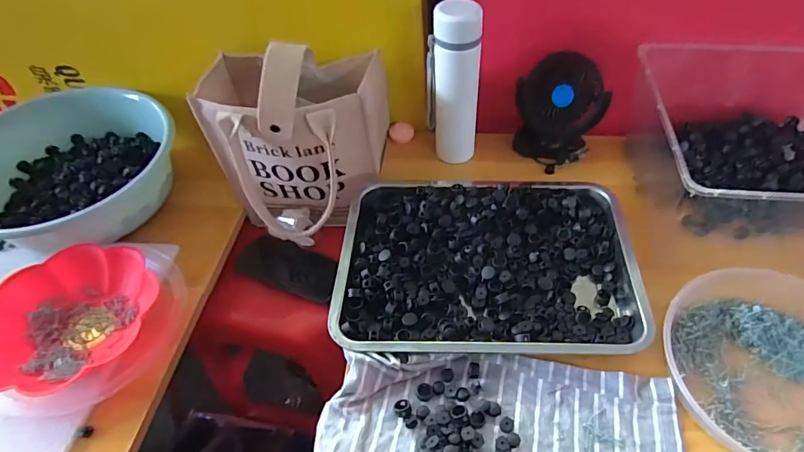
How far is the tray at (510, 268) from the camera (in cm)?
54.0
